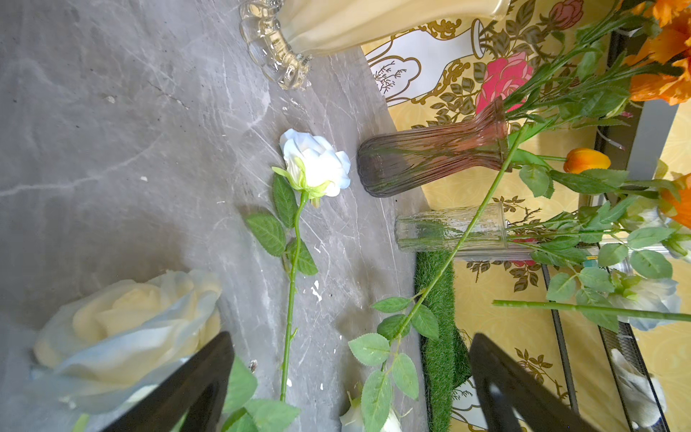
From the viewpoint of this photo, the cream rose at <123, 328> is eleven centimetres away.
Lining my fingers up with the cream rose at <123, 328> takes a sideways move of eleven centimetres left.
